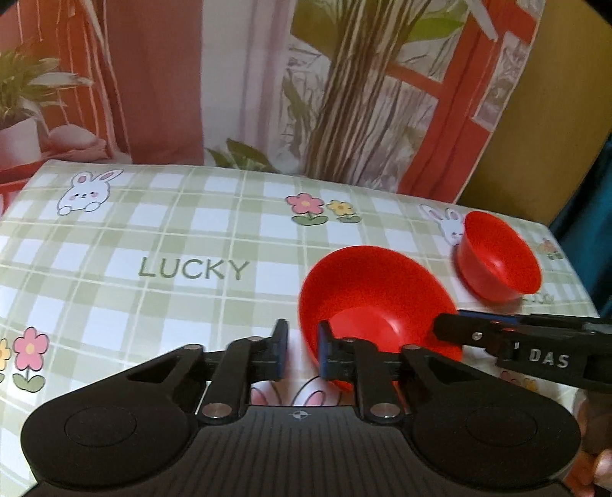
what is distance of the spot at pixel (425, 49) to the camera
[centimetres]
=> Its depth is about 23.5 centimetres.
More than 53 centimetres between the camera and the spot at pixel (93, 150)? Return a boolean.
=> false
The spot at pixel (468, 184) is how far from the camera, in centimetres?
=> It's about 39.8 centimetres away.
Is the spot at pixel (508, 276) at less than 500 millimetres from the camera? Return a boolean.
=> true
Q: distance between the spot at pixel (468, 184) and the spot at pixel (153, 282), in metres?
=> Straight line: 0.456 metres.
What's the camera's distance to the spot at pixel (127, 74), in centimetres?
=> Its depth is about 23.3 centimetres.
